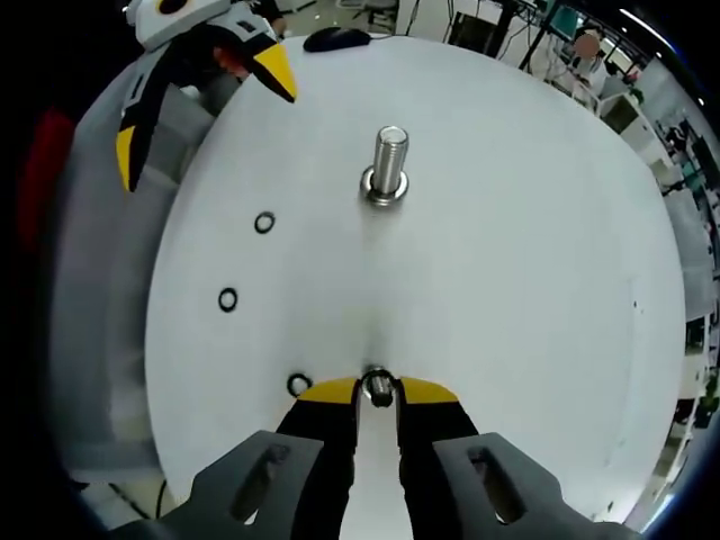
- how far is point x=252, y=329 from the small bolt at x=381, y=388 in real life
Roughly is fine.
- Around 4 inches.
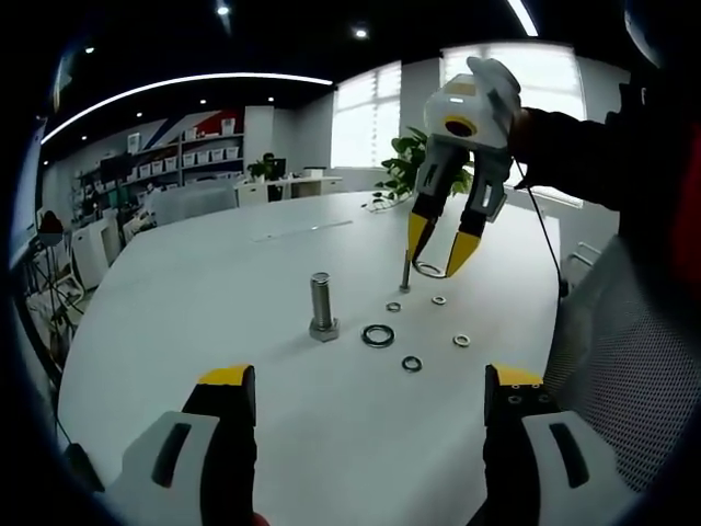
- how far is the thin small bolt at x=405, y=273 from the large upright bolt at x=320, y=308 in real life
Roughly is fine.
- Around 6 inches.
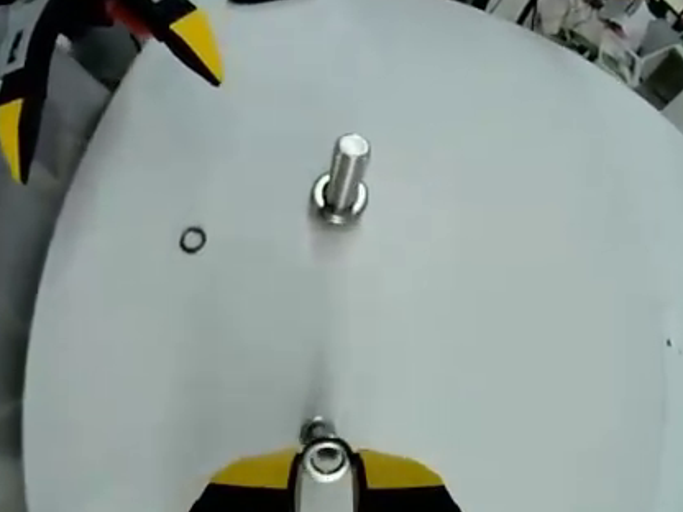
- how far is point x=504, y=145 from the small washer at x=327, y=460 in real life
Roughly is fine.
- Around 11 inches.
